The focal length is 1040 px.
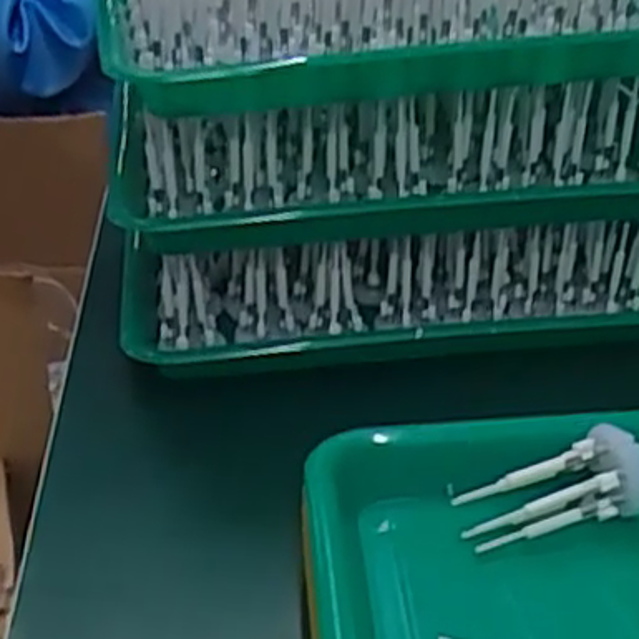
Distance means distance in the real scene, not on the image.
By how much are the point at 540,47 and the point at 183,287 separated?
23.0 centimetres

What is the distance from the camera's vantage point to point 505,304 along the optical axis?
620 millimetres

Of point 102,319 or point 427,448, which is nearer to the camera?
point 427,448

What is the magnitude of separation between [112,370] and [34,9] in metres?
0.743

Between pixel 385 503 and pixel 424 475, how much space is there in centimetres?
2.0

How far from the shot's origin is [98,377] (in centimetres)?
56.4

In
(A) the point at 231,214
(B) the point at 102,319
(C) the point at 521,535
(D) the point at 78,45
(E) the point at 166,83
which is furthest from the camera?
(D) the point at 78,45

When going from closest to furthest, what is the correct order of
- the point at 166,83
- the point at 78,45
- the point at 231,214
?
the point at 166,83 < the point at 231,214 < the point at 78,45

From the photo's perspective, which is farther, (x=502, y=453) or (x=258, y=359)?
(x=258, y=359)

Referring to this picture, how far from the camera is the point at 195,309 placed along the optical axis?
589mm

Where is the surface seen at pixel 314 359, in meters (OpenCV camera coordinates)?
(-0.003, 0.022, 0.575)

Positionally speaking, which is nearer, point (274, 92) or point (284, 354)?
point (274, 92)

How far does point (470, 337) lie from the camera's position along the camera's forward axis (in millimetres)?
584

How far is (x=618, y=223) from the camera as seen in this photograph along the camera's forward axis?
0.588 meters

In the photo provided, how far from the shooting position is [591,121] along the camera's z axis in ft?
1.934

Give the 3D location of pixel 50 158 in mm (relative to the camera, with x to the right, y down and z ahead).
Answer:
(-280, -167, 1094)

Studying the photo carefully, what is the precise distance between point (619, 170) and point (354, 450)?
0.850ft

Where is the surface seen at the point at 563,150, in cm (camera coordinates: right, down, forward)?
(13.5, -9.3, 57.8)

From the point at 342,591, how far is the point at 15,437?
484 mm

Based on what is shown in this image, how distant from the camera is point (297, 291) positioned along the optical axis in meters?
0.630

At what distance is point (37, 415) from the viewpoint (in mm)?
816

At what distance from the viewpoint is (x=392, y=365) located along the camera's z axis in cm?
59.3

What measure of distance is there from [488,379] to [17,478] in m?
0.424
